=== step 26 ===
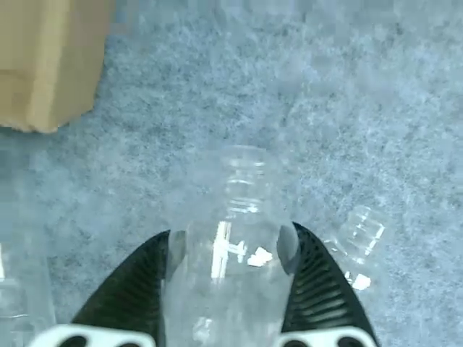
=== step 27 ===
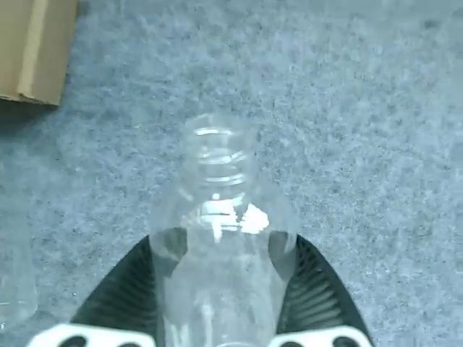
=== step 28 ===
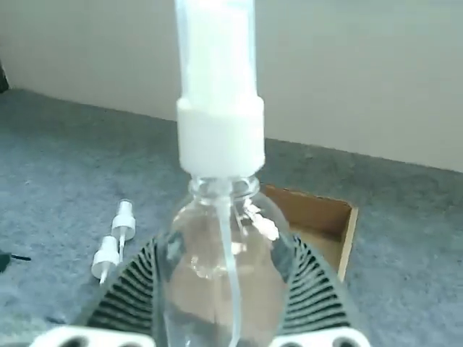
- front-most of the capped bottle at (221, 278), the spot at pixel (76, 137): the capped bottle at (221, 278)
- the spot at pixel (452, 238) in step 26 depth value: 0.164 m
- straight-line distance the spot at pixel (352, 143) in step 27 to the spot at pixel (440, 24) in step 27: 0.101 m
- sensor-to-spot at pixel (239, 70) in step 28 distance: 0.078 m
